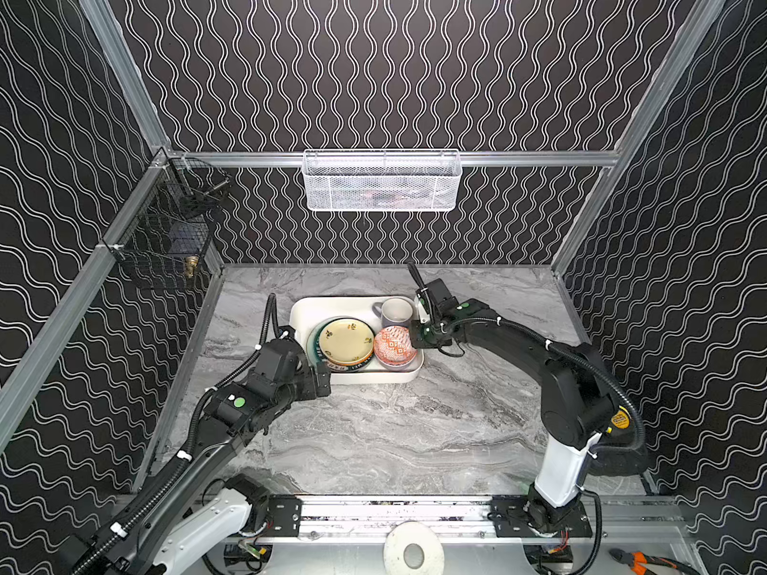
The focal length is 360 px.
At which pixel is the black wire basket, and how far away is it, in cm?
(163, 244), 95.6 cm
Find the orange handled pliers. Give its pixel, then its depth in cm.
(638, 561), 70.2 cm
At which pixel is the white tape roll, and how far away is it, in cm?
(400, 535), 73.4 cm
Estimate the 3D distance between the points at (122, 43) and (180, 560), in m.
0.976
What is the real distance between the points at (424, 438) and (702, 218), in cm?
74.6
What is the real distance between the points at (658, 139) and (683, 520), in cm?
84.9
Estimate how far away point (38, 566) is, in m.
0.585
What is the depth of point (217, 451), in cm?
47.7
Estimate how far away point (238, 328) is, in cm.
107.1
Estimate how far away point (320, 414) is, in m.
0.903
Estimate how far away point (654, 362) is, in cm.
83.0
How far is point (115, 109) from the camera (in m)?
0.782
